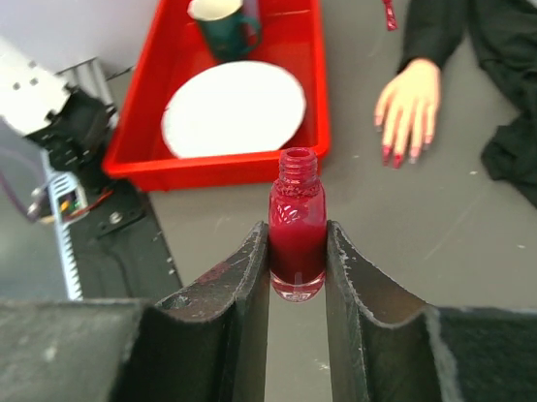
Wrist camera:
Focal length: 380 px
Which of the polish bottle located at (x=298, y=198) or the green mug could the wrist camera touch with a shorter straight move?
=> the polish bottle
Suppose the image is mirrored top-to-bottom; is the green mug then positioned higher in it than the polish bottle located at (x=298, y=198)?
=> no
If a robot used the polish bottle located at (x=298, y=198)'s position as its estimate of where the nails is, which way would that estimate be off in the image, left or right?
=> left
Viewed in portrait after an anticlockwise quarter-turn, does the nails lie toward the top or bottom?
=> top
